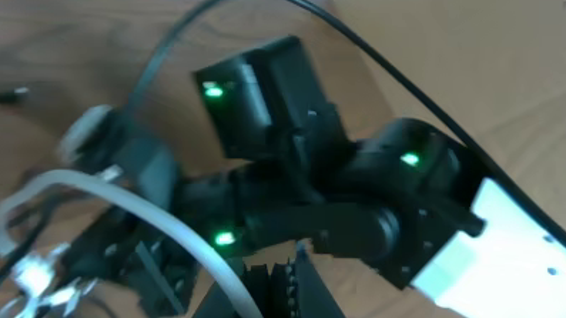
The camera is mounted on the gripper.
quick q: point (258, 146) farther from cam than point (556, 52)? (yes/no) Answer: No.
Depth ordering question: point (184, 121) in front of point (207, 86) relative to the camera? (yes/no) Answer: No.
Given point (100, 124) and point (528, 96), return the one farther from the camera. Answer: Point (528, 96).
Straight-line distance, point (258, 146) to point (184, 121)? Answer: Around 36.5 cm.
